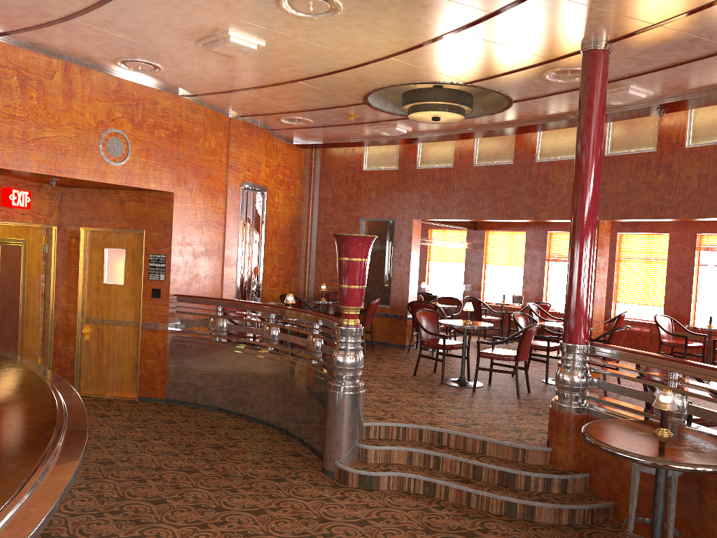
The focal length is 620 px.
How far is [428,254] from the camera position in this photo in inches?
416

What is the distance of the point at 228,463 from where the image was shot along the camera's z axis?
5.36m

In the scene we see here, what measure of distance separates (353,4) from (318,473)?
368cm

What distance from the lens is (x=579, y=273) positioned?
4.87 meters

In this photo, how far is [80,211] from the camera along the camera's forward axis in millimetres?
7287

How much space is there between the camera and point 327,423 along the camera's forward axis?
5.21 metres

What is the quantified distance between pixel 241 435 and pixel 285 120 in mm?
4379

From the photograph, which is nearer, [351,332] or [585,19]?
[585,19]

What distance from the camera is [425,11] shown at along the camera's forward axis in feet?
14.4

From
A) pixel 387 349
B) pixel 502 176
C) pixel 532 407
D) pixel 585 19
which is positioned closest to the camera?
pixel 585 19

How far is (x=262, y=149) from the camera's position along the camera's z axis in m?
8.81

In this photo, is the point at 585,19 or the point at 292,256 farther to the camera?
the point at 292,256

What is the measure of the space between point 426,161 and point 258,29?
5.10 metres

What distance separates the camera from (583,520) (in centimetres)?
451

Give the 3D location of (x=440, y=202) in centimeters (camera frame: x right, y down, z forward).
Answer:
(125, -114, 950)

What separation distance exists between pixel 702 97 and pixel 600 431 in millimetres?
4139

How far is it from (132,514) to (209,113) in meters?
5.05

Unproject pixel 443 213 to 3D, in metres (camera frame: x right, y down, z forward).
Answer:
(1.30, -0.98, 9.46)

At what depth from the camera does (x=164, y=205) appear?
7170mm

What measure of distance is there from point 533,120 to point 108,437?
5907mm

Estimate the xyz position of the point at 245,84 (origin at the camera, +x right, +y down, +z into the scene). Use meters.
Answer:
(-1.21, -2.07, 6.65)

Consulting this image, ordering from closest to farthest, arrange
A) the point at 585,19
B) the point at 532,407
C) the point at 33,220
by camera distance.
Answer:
the point at 585,19
the point at 532,407
the point at 33,220

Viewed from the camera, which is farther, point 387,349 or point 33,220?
point 387,349
